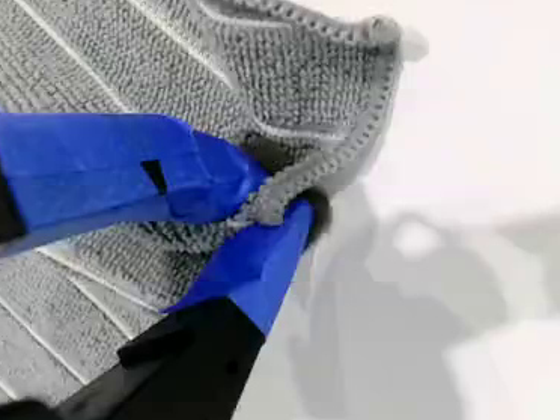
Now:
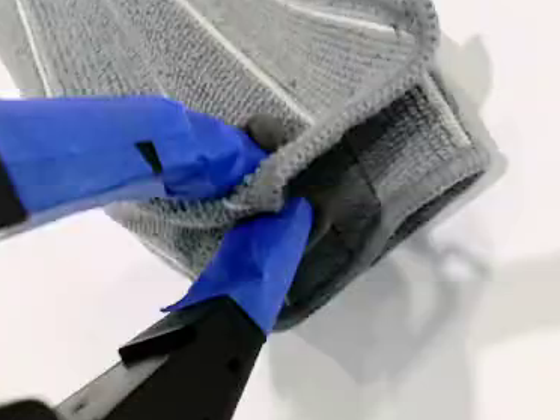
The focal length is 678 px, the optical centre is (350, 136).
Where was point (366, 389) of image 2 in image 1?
out of view
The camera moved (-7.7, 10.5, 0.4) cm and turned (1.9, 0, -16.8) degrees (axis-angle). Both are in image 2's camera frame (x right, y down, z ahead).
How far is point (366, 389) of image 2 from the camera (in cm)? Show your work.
In image 1: out of view, so can't triangulate
Depth by eye ~ 19.7 cm
